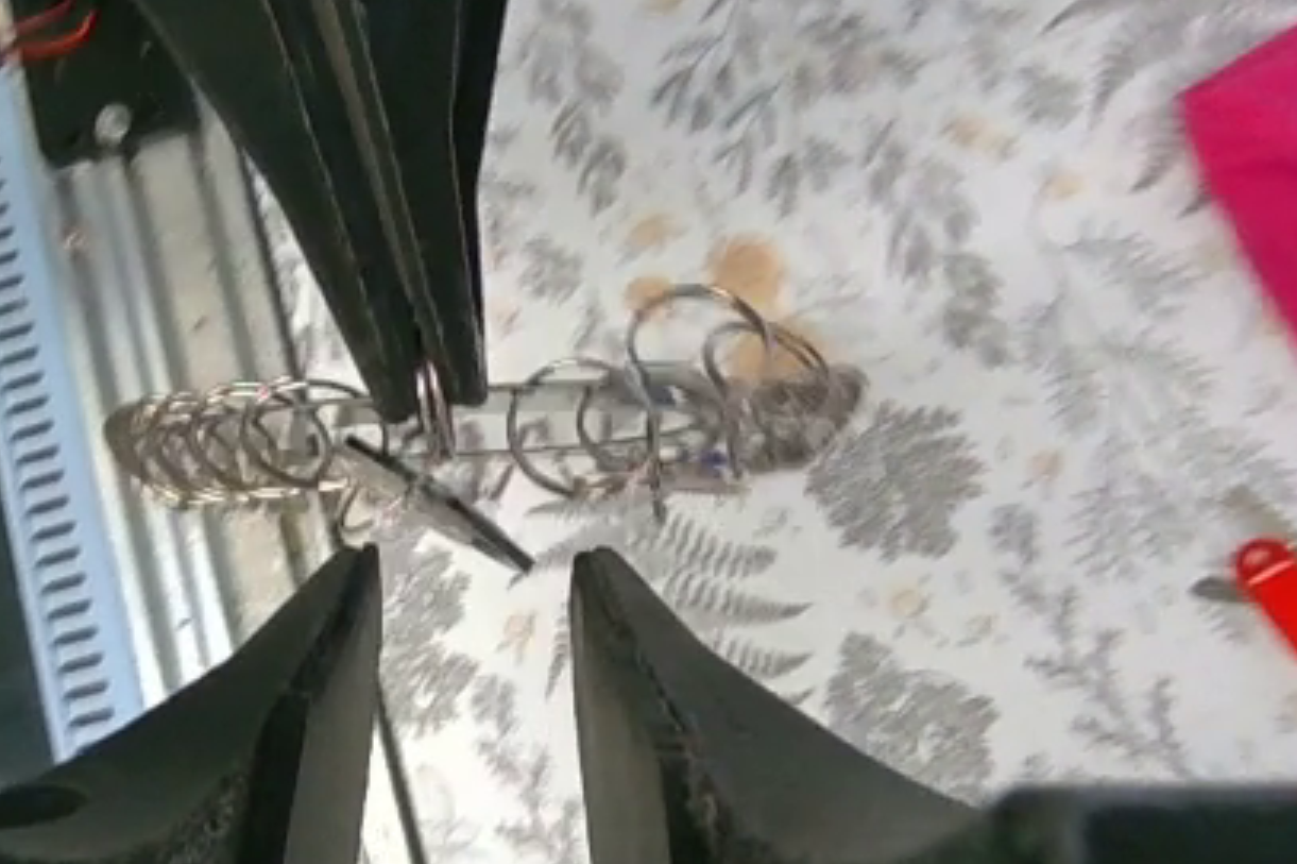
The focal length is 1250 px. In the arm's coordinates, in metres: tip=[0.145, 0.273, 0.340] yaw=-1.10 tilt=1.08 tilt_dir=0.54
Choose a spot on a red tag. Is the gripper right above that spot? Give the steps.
Red tag: pixel (1276, 575)
Where the gripper would land: (614, 632)
Offset right in the image ≈ 0.232 m
Offset up in the image ≈ 0.017 m
Image right, in the arm's axes = (cos(yaw), sin(yaw)) = (cos(-1.10), sin(-1.10)) = (0.454, -0.891)
Image up, in the arm's axes = (-sin(yaw), cos(yaw)) = (0.891, 0.454)
Move = offset right × image right + offset up × image up = 0.232 × (0.454, -0.891) + 0.017 × (0.891, 0.454) = (0.120, -0.199) m
Target = tip + move = (0.145, 0.273) + (0.120, -0.199) = (0.265, 0.074) m
Length of the move = √(0.120² + (-0.199)²) = 0.232 m
Lined up (within 0.02 m)? 0.232 ≥ 0.02, so no
